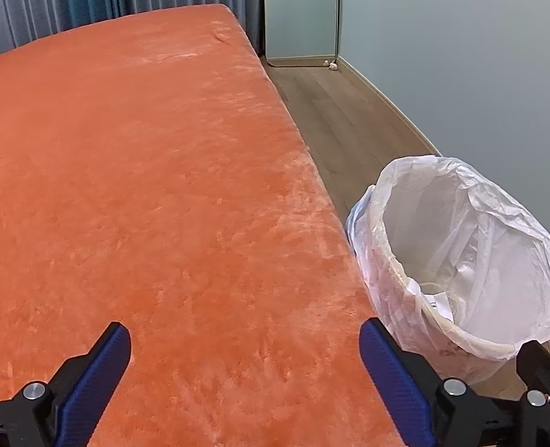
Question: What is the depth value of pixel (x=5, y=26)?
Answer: 1.208 meters

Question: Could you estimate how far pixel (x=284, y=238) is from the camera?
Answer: 0.310 meters

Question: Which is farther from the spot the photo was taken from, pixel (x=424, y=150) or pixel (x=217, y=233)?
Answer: Pixel (x=424, y=150)

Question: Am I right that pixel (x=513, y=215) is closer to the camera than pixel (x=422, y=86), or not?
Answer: Yes

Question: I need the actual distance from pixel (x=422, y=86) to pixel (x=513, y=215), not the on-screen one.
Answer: 1.125 meters

